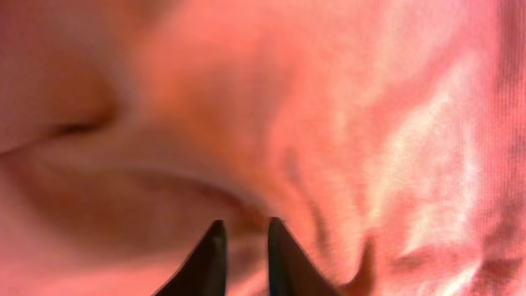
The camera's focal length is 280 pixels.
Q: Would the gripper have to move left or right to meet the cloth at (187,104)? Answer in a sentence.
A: Horizontally, the cloth is offset from the gripper to the left.
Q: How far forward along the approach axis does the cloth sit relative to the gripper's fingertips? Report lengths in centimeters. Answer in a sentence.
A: The approach depth from the fingertips to the cloth is about 2.3 cm.
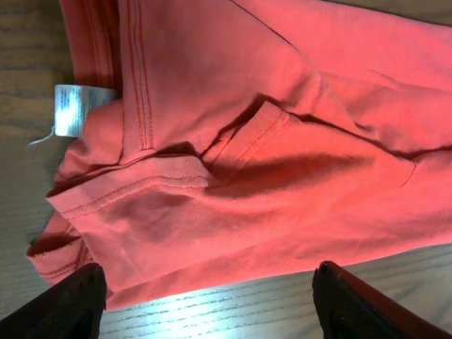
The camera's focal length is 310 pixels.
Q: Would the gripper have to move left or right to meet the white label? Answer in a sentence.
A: Horizontally, the white label is offset from the gripper to the left.
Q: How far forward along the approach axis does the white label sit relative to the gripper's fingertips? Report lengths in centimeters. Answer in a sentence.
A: The approach depth from the fingertips to the white label is about 11.2 cm.
